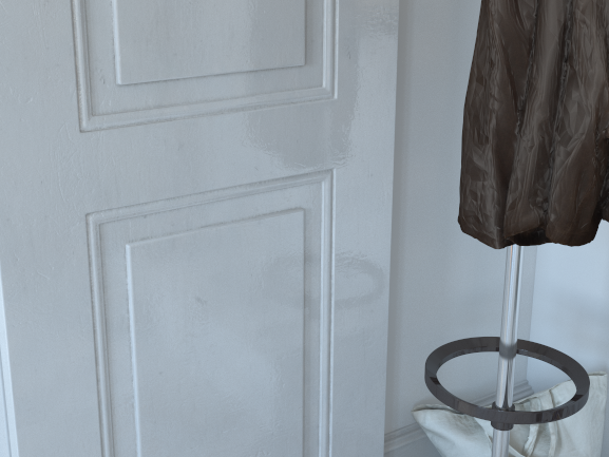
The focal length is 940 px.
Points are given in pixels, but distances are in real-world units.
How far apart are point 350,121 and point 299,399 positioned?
0.47 metres

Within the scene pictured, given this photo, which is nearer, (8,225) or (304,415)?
(8,225)

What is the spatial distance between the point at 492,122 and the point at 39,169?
1.97ft

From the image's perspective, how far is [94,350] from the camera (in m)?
1.33

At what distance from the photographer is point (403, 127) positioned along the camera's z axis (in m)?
1.66

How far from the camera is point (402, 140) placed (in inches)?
65.8

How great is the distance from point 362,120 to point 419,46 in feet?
0.76

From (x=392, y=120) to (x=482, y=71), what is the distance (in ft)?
0.86

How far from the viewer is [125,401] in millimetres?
1389

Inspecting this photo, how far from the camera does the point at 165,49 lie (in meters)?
1.26

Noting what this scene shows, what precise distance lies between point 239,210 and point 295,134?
144 mm

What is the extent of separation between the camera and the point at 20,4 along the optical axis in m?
1.13

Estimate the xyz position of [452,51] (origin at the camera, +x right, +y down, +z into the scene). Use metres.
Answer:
(0.27, -0.32, 1.68)

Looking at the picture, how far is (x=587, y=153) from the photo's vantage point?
120 centimetres

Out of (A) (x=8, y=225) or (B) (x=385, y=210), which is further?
(B) (x=385, y=210)

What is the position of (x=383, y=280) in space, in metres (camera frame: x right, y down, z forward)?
(0.14, 0.09, 1.62)

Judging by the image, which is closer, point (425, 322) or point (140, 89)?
point (140, 89)

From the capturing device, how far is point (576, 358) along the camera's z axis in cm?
194

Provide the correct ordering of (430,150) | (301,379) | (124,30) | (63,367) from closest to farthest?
(124,30) < (63,367) < (301,379) < (430,150)

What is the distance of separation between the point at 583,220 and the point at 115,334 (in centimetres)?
67

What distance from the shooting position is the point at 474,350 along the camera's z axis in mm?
1585

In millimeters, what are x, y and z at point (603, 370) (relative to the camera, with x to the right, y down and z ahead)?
(597, 285, 1890)

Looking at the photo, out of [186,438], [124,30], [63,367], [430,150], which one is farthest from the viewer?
[430,150]
